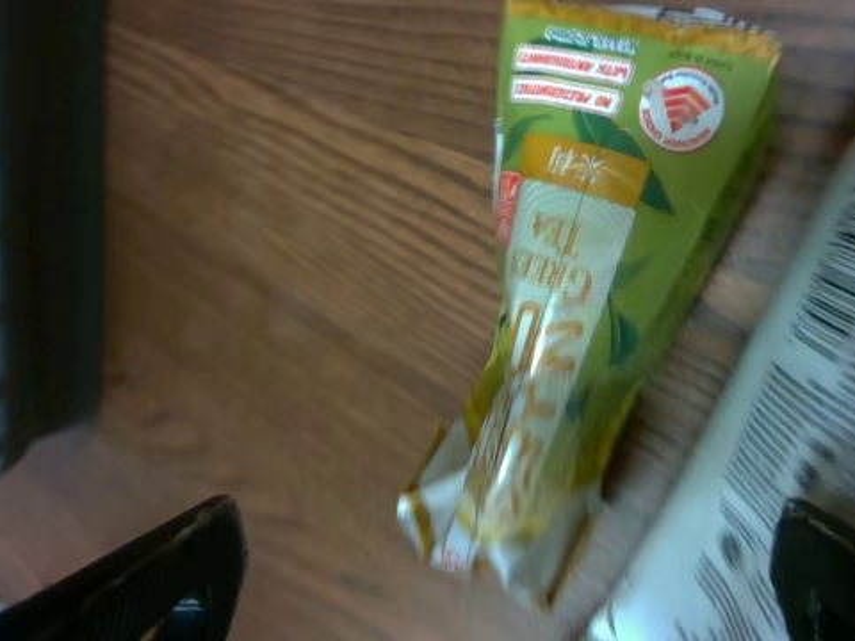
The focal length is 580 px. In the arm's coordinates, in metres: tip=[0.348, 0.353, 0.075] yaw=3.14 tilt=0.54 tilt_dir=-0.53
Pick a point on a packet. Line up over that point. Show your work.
Packet: at (636, 82)
Going straight down, the gripper lands at: (566, 469)
Offset right in the image ≈ 0.011 m
Offset up in the image ≈ 0.074 m
Image right, in the arm's axes = (cos(yaw), sin(yaw)) = (cos(3.14), sin(3.14)) = (-1.000, 0.002)
Image up, in the arm's axes = (-sin(yaw), cos(yaw)) = (-0.002, -1.000)
Move = offset right * image right + offset up * image up = 0.011 * (-1.000, 0.002) + 0.074 * (-0.002, -1.000) = (-0.011, -0.074) m
New position = tip + move = (0.348, 0.353) + (-0.011, -0.074) = (0.337, 0.279) m
Distance to move = sqrt((-0.011)^2 + (-0.074)^2) = 0.075 m
Lined up before moving (within 0.02 m)? 0.075 >= 0.02, so no
